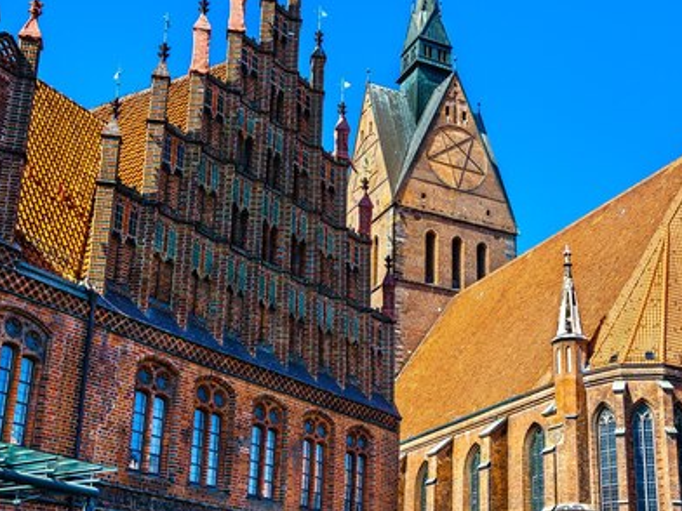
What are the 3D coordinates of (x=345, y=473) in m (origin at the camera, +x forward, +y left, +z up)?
(25.60, -0.10, -4.78)

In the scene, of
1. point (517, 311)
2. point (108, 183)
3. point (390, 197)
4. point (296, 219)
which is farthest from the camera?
point (390, 197)

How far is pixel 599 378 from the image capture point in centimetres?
2969

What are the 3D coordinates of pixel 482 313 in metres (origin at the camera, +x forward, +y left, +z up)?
(43.52, -5.34, -2.20)

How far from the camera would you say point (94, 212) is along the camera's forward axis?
2101 cm

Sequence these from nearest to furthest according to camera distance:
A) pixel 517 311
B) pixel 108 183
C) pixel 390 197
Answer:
pixel 108 183
pixel 517 311
pixel 390 197

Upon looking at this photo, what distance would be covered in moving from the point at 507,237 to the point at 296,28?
2594cm

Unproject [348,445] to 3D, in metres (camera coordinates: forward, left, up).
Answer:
(25.82, -0.18, -4.21)

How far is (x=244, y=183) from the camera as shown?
80.9 ft

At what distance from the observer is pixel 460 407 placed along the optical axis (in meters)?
37.8

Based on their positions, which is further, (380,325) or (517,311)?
(517,311)

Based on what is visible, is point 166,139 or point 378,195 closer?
point 166,139

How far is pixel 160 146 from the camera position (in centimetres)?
2239

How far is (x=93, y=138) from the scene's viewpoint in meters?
25.2

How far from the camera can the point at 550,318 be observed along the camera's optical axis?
120ft

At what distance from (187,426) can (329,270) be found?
6.30 m

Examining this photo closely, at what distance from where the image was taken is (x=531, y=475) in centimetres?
3301

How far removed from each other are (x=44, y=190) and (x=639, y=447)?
15.8 meters

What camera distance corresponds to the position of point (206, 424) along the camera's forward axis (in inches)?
876

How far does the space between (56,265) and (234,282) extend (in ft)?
14.3

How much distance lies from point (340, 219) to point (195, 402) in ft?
23.1

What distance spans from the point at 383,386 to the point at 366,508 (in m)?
2.91

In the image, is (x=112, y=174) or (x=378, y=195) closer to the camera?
(x=112, y=174)
